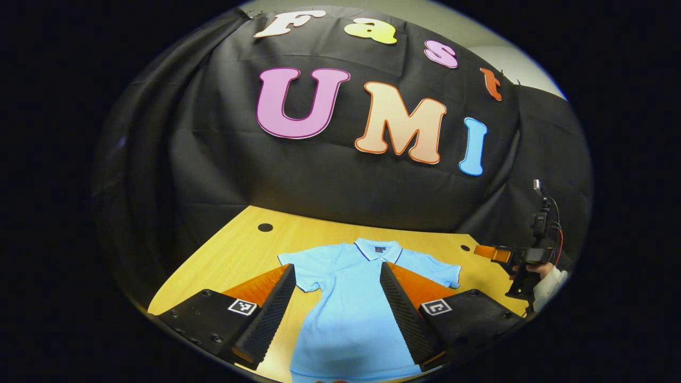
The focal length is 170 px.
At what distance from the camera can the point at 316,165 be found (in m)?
0.571

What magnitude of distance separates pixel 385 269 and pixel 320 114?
52.8 centimetres

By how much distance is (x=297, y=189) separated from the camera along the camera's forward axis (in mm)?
608

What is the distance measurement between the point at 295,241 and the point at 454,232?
73.0 centimetres

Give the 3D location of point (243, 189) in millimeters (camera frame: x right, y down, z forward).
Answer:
(-389, -29, 605)

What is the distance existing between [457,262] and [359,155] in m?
0.556

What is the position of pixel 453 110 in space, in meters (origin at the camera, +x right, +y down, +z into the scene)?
(0.441, -0.379, 0.477)

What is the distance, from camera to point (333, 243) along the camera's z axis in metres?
0.522

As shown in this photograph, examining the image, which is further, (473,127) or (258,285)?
(473,127)

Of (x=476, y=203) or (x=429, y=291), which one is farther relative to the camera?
(x=476, y=203)

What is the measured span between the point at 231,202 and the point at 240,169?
16.8 centimetres

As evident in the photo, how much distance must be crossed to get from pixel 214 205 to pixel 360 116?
702 mm

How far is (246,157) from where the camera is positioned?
1.802 ft

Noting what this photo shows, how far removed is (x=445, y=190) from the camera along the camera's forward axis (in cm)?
60.5

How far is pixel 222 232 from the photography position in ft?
1.454

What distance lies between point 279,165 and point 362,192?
1.043 feet

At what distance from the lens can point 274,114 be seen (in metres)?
0.485

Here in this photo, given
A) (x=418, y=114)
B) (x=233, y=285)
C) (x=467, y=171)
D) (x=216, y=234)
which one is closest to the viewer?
(x=233, y=285)

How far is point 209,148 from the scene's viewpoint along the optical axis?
51.2 cm

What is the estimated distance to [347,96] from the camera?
47.2 cm

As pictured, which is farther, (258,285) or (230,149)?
(230,149)

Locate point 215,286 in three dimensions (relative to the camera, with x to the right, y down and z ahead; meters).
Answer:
(-0.285, 0.234, 0.252)

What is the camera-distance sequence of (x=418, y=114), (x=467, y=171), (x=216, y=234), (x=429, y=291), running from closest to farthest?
(x=429, y=291), (x=216, y=234), (x=418, y=114), (x=467, y=171)
